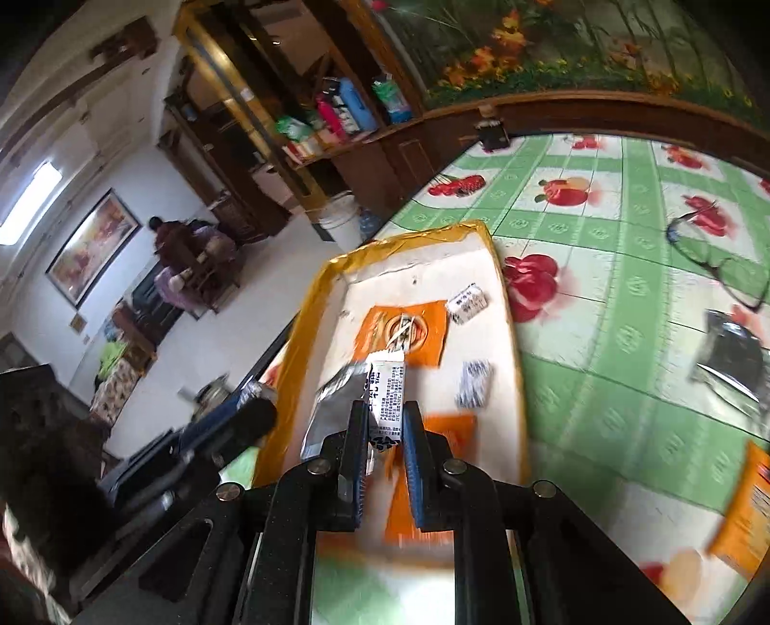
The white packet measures 1.6 centimetres across.
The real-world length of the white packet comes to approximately 4.3 centimetres.
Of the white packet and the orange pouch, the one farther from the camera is the orange pouch.
